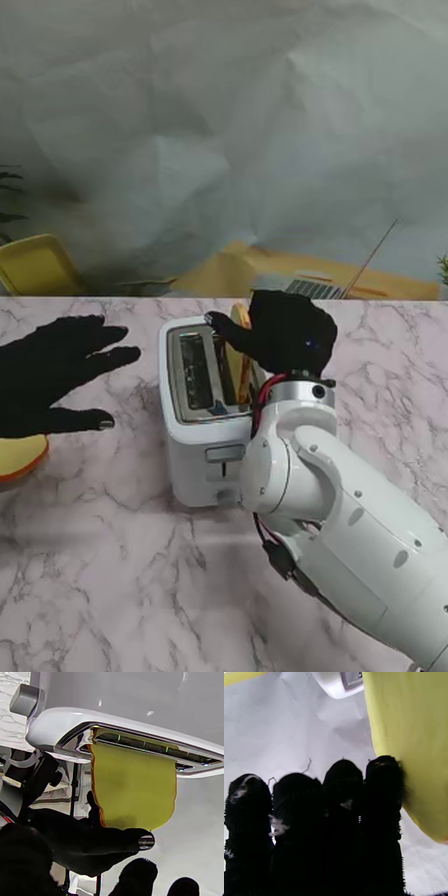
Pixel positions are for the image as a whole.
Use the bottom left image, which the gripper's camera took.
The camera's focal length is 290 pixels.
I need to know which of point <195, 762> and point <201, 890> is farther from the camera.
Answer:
point <201, 890>
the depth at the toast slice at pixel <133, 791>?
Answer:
287 millimeters
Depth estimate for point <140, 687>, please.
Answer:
218 millimeters
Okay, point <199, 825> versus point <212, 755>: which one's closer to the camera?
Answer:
point <212, 755>
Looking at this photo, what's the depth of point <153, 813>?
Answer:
295 millimeters
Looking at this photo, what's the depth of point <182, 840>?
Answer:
924 millimeters
